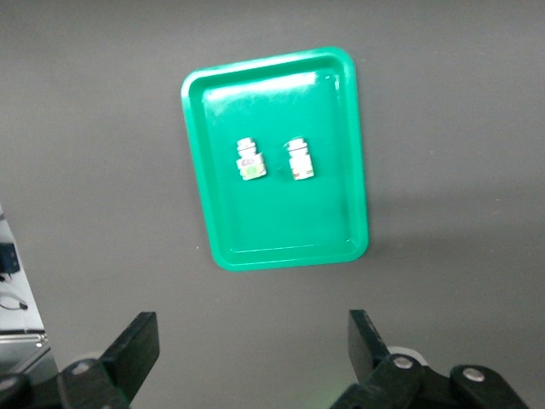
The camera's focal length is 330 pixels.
- Depth of point (306,305) from the viewer in centimeters?
- 60.6 cm
- Who is nearer to the camera, point (301,331) or point (60,381)?
- point (60,381)
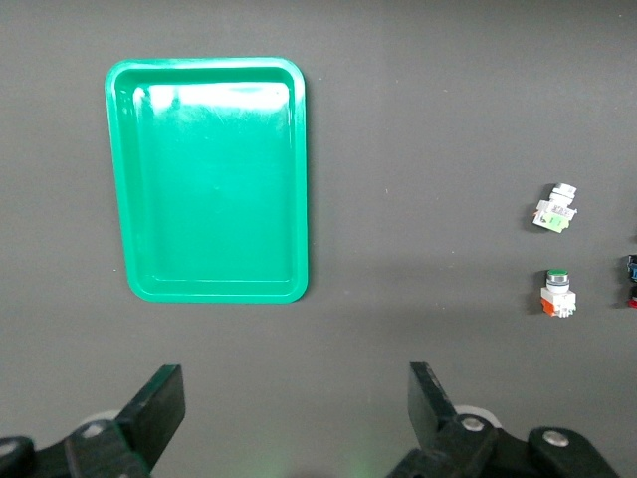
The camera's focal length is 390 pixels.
- Depth of point (124,448) from the viewer in centimeters?
- 9.4 cm
- Who is nearer to the camera, point (485,247) or point (247,447)?
- point (485,247)
